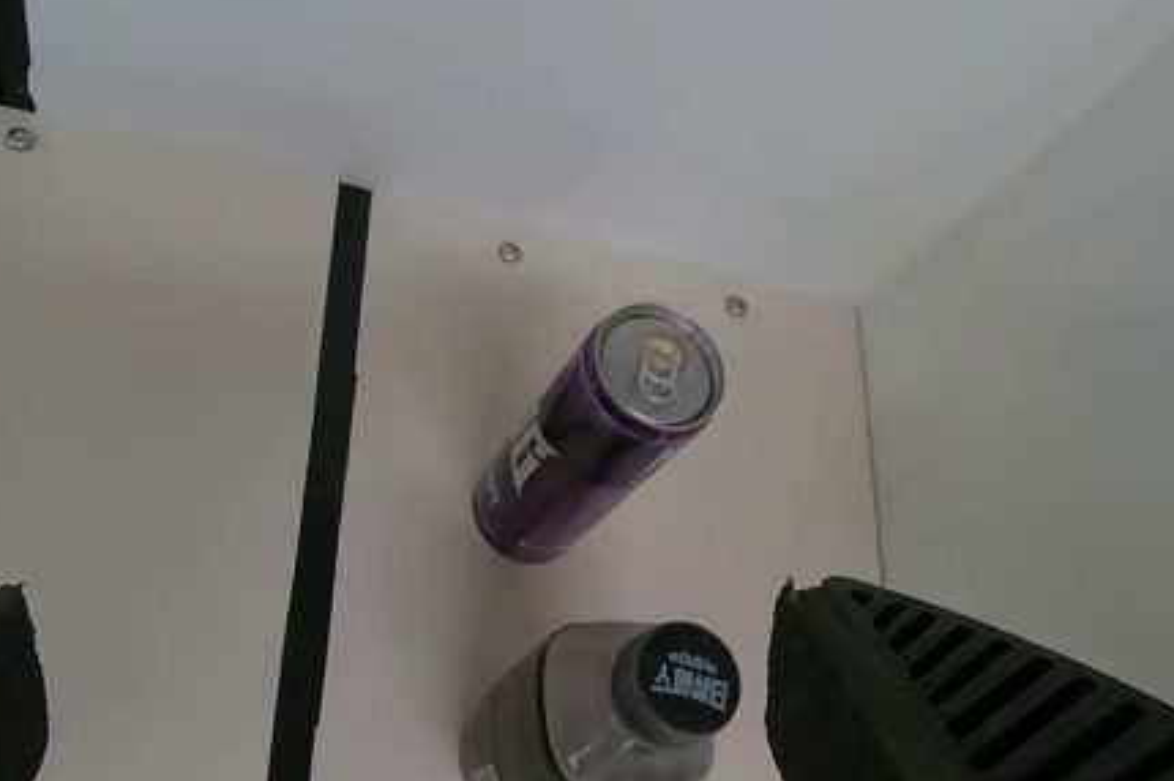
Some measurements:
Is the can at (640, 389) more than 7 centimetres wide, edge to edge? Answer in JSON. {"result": false}
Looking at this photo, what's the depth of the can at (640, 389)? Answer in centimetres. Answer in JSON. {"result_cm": 40.2}
